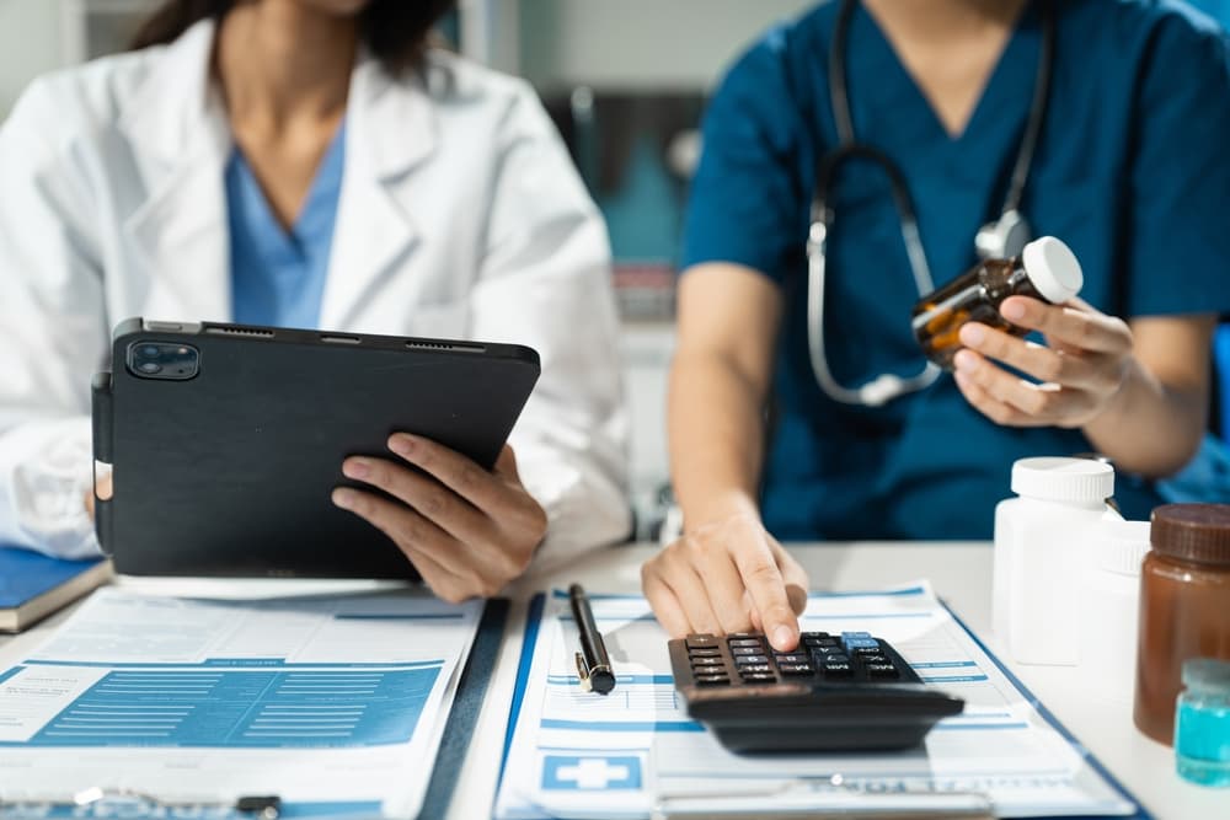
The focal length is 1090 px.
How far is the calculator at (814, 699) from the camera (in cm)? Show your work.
Edge pixels: (678, 699), (963, 700)
Actual span across the line of sight ≈ 12.8 cm
Span in pixels = sqrt((963 - 678)^2 + (700 - 699)^2) = 285 px
Depth = focal length * actual span / span in pixels = 1090 * 12.8 / 285 = 49.0 cm
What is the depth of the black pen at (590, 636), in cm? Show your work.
Edge pixels: (570, 585), (604, 695)
Actual span across the line of sight ≈ 6.6 cm
Span in pixels = sqrt((604 - 570)^2 + (695 - 585)^2) = 115 px
Depth = focal length * actual span / span in pixels = 1090 * 6.6 / 115 = 62.6 cm
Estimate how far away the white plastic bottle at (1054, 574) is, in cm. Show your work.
Edge pixels: (1062, 457), (1047, 666)
Actual span across the line of sight ≈ 11.9 cm
Span in pixels = sqrt((1062 - 1047)^2 + (666 - 457)^2) = 210 px
Depth = focal length * actual span / span in pixels = 1090 * 11.9 / 210 = 61.8 cm
